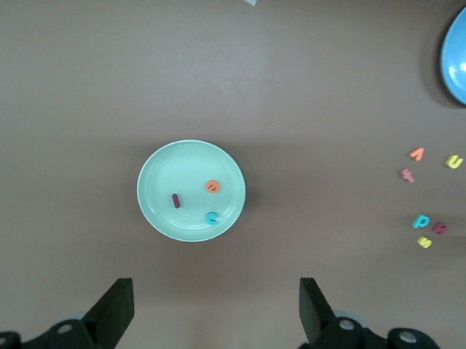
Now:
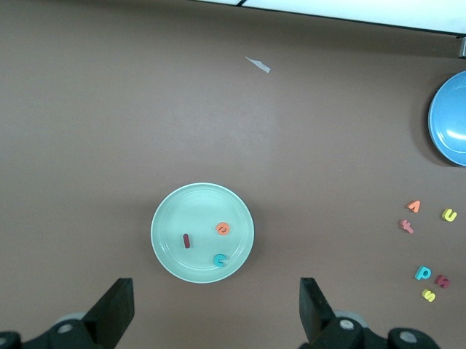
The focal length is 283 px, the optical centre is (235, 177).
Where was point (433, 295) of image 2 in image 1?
[429, 242]
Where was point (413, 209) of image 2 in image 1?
[415, 157]
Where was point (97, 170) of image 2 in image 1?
[72, 131]
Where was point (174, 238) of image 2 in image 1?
[162, 198]
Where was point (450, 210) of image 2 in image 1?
[455, 156]
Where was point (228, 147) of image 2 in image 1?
[213, 98]
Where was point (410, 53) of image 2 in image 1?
out of view
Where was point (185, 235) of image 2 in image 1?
[174, 195]
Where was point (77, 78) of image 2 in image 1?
[31, 23]
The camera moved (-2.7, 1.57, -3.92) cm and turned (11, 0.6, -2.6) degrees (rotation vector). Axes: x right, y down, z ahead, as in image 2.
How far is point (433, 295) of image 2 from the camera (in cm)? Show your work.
In image 1: (429, 242)
Lens distortion: small
With the camera's turn undone = (429, 242) rotated by (-11, -0.6, 2.6) degrees = (433, 311)
Disparity in y = 311 - 295 = 16 px
Pixels from centre = 311 - 177 = 134 px
Depth = (focal length * move down - pixels from centre * move ahead) / disparity = (283 * 1.57 - 134 * (-3.92)) / 16 = (444.31 - (-525.28)) / 16 = 969.59 / 16 = 60.6 cm
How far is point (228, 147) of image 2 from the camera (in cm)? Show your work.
In image 1: (213, 98)
Lens distortion: small
With the camera's turn undone = (213, 98) rotated by (-11, -0.6, 2.6) degrees = (213, 153)
Disparity in x = 213 - 228 = -15 px
Pixels from centre = 213 - 235 = -22 px
Depth = (focal length * move right - pixels from centre * move ahead) / disparity = (283 * (-2.7) - (-22) * (-3.92)) / (-15) = (-764.1 - 86.24) / (-15) = -850.34 / (-15) = 56.7 cm
